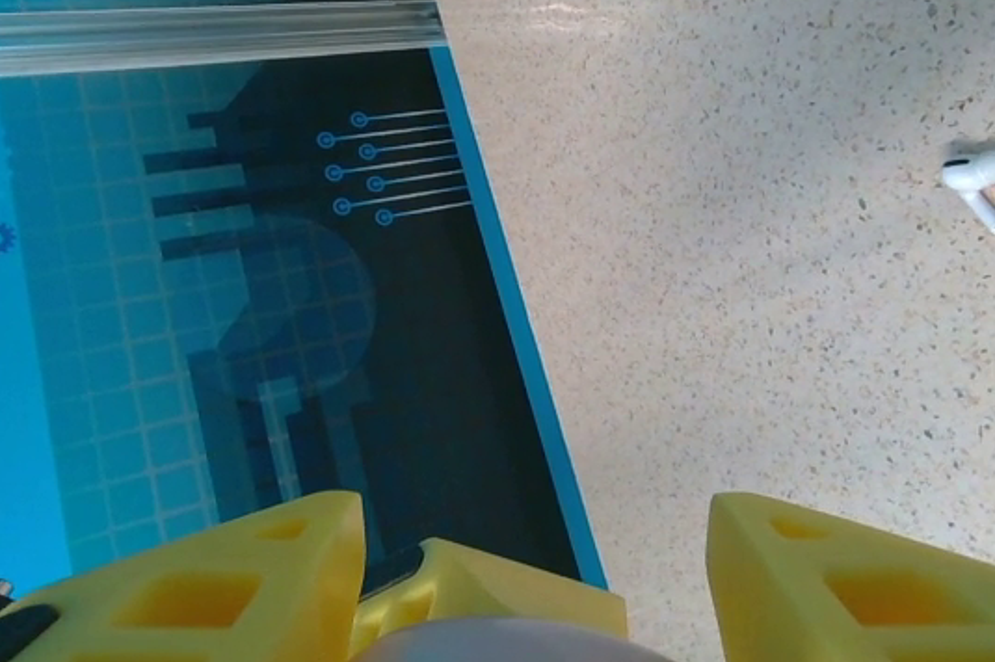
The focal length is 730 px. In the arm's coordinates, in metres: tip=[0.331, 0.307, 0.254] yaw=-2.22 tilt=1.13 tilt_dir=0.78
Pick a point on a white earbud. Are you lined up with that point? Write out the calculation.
White earbud: pixel (969, 175)
Going straight down, the gripper lands: right of the image
Offset right in the image ≈ -0.099 m
Offset up in the image ≈ 0.003 m
Image right, in the arm's axes = (cos(yaw), sin(yaw)) = (cos(-2.22), sin(-2.22)) = (-0.605, -0.797)
Image up, in the arm's axes = (-sin(yaw), cos(yaw)) = (0.797, -0.605)
Move = offset right * image right + offset up * image up = -0.099 * (-0.605, -0.797) + 0.003 * (0.797, -0.605) = (0.062, 0.077) m
Target = tip + move = (0.331, 0.307) + (0.062, 0.077) = (0.393, 0.384) m
Distance to move = sqrt(0.062^2 + 0.077^2) = 0.099 m
Lined up (within 0.02 m)? 0.099 >= 0.02, so no
